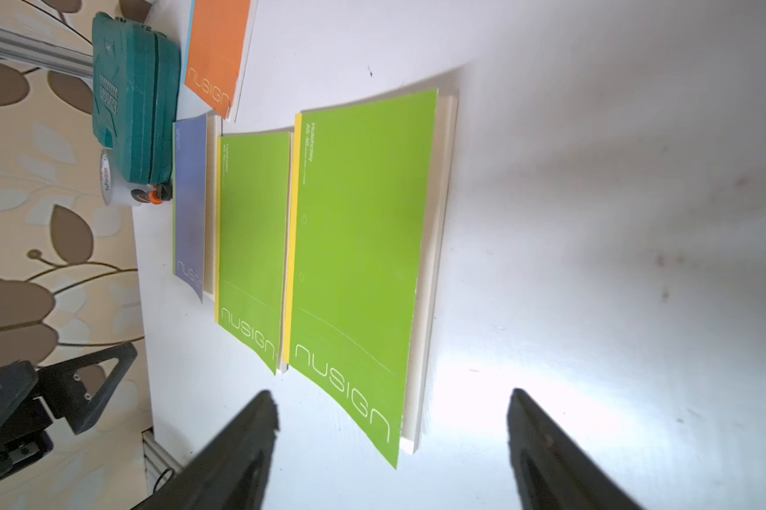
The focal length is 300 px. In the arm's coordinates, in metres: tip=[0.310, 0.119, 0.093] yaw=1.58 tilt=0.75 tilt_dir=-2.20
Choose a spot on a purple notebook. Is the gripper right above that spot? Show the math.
Purple notebook: pixel (189, 199)
Going straight down, the gripper lands at: (476, 335)
Offset right in the image ≈ -0.371 m
Offset up in the image ≈ 0.086 m
Image right, in the arm's axes = (cos(yaw), sin(yaw)) = (cos(1.58), sin(1.58)) = (-0.009, 1.000)
Image up, in the arm's axes = (-sin(yaw), cos(yaw)) = (-1.000, -0.009)
Move = offset right * image right + offset up * image up = -0.371 * (-0.009, 1.000) + 0.086 * (-1.000, -0.009) = (-0.083, -0.372) m
New position = tip + move = (0.310, 0.119) + (-0.083, -0.372) = (0.227, -0.253) m
Distance to move = sqrt((-0.083)^2 + (-0.372)^2) = 0.381 m
Lined up (within 0.02 m)? 0.381 >= 0.02, so no
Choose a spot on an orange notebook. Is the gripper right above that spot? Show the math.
Orange notebook: pixel (216, 38)
Going straight down, the gripper lands at: (476, 335)
Offset right in the image ≈ -0.280 m
Offset up in the image ≈ 0.241 m
Image right, in the arm's axes = (cos(yaw), sin(yaw)) = (cos(1.58), sin(1.58)) = (-0.009, 1.000)
Image up, in the arm's axes = (-sin(yaw), cos(yaw)) = (-1.000, -0.009)
Move = offset right * image right + offset up * image up = -0.280 * (-0.009, 1.000) + 0.241 * (-1.000, -0.009) = (-0.238, -0.282) m
New position = tip + move = (0.310, 0.119) + (-0.238, -0.282) = (0.072, -0.163) m
Distance to move = sqrt((-0.238)^2 + (-0.282)^2) = 0.369 m
Lined up (within 0.02 m)? 0.369 >= 0.02, so no
